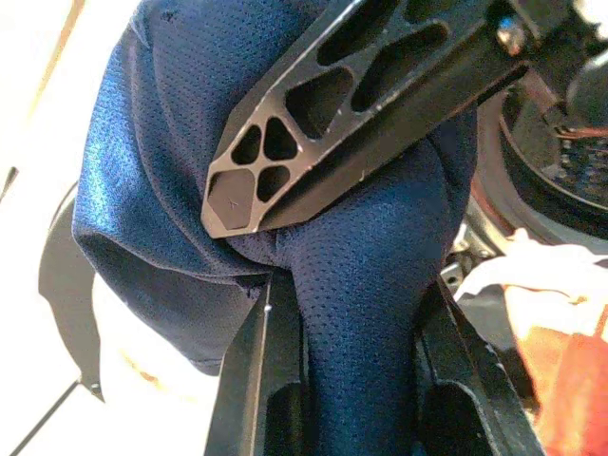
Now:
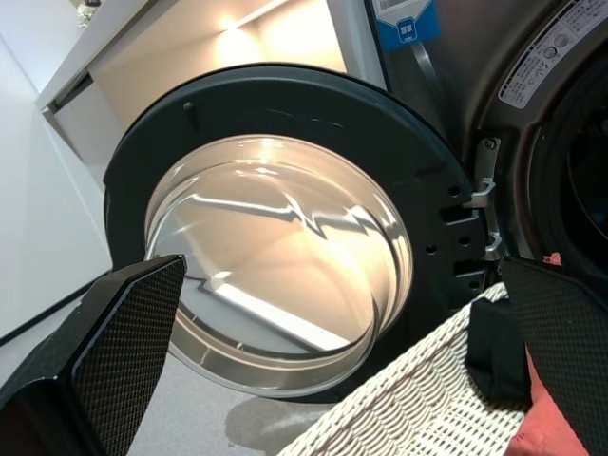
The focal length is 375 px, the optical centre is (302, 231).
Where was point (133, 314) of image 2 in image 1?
on the gripper
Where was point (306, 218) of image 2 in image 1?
hidden
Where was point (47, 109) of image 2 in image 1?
out of view
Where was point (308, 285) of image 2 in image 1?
hidden
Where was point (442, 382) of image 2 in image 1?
hidden
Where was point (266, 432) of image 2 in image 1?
out of view
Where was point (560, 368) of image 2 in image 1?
on the gripper
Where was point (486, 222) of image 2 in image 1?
hidden
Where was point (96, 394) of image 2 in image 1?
on the gripper
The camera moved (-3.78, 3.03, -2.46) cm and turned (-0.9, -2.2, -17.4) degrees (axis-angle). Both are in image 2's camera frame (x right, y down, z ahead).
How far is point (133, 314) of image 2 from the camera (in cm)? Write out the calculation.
Same point in image 1: it moves with the camera, so can't triangulate
Depth by eye ≈ 8.0 cm
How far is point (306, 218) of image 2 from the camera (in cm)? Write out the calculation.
Same point in image 1: hidden, so can't triangulate
Depth by eye ≈ 32.7 cm
